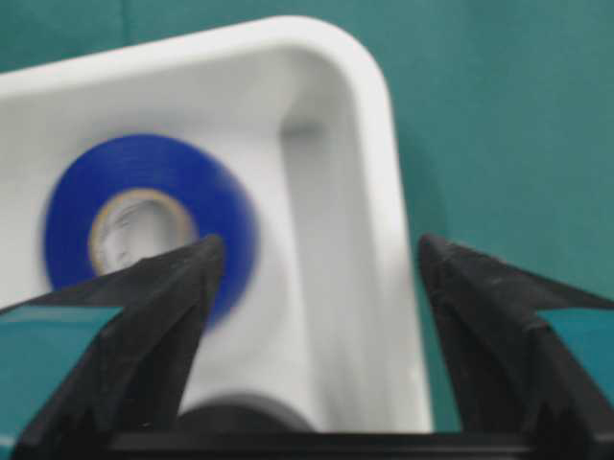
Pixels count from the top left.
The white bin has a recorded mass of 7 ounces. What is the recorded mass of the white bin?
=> 7 ounces
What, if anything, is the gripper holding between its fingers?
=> Nothing
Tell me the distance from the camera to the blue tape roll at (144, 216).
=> 232 millimetres
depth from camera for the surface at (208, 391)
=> 222 millimetres
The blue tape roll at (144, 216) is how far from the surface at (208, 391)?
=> 69 millimetres
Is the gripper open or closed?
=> Open
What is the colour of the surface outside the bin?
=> Dark green
